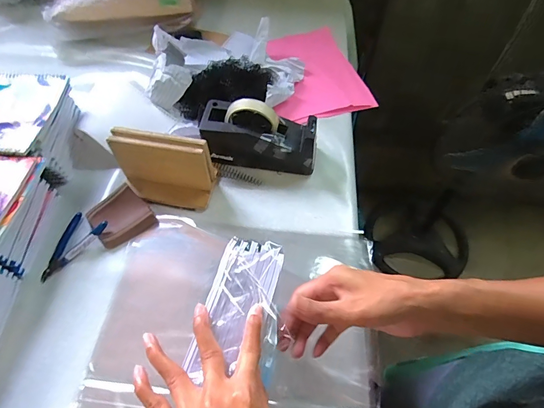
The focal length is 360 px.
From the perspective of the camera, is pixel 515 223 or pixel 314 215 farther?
pixel 515 223

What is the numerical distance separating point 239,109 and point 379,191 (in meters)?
1.163

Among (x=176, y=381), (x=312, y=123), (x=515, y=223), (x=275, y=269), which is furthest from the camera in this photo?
(x=515, y=223)

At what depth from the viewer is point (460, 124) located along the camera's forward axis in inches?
33.71

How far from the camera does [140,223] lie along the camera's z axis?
60.0 centimetres

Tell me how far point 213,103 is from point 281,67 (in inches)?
8.81

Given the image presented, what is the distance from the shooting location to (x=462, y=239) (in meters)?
1.506

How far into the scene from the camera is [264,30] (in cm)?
81.8

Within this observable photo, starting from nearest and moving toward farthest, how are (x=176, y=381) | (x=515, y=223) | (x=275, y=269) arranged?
1. (x=176, y=381)
2. (x=275, y=269)
3. (x=515, y=223)

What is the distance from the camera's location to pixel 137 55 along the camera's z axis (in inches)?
33.22

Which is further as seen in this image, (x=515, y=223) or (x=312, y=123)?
(x=515, y=223)

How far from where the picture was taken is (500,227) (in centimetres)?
147.3

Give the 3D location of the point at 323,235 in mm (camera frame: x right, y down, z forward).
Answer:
(86, 53, 601)

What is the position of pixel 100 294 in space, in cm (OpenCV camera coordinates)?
(-27.1, 14.3, 56.4)

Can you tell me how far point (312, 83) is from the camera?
79.7 centimetres

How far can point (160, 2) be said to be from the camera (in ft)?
2.762

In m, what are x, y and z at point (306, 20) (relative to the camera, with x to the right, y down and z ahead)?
(0.099, -0.533, 1.034)

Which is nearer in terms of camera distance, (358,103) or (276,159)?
(276,159)

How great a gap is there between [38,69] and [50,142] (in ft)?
1.158

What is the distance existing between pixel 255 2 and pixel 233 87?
1.467 ft

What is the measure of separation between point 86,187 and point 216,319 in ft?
1.482

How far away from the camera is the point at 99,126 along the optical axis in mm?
651

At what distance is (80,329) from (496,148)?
95.7cm
